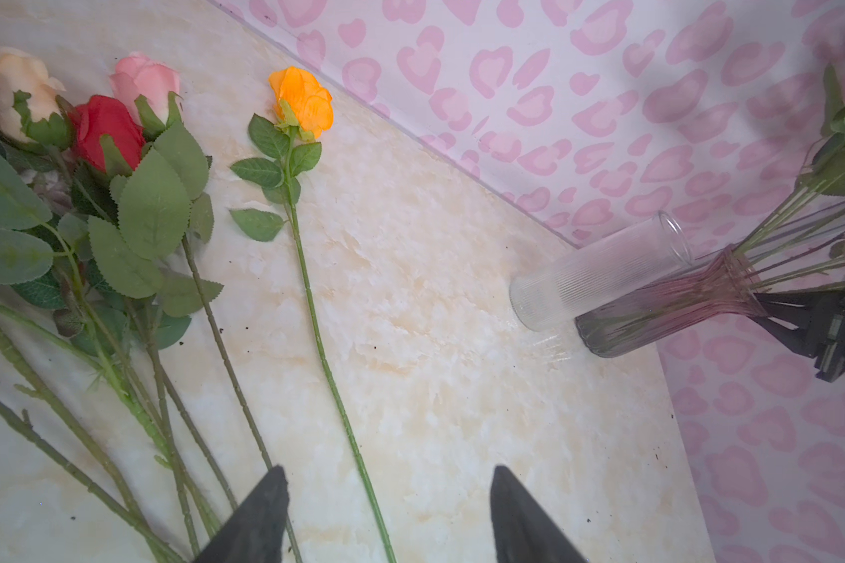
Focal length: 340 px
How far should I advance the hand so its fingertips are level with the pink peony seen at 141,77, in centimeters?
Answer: 25.6 cm
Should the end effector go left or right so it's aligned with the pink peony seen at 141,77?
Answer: left
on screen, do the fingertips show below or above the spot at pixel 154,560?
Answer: above
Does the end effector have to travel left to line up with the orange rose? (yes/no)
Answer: yes
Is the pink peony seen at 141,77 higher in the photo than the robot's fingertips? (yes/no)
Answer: yes
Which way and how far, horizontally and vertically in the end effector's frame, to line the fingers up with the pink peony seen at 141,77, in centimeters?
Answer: left 19.4 cm, up 11.3 cm
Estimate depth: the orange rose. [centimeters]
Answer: 36.7 cm
